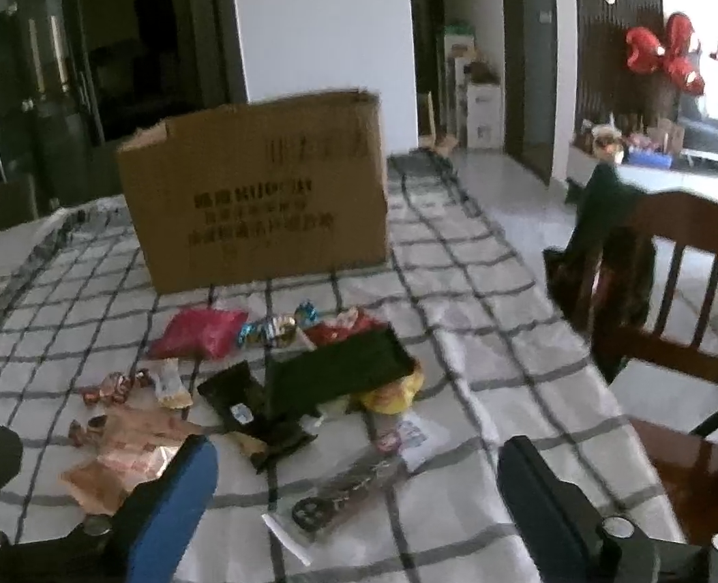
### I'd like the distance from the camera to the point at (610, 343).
44.5 centimeters

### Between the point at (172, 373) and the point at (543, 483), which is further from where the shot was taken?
the point at (172, 373)

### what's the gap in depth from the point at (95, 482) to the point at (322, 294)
18.3 centimeters

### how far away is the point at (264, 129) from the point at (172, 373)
19.7 centimeters

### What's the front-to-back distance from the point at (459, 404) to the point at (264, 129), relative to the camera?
7.1 centimeters

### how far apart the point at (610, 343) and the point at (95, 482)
52.5 centimeters

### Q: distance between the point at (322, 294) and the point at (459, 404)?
16.6 centimeters

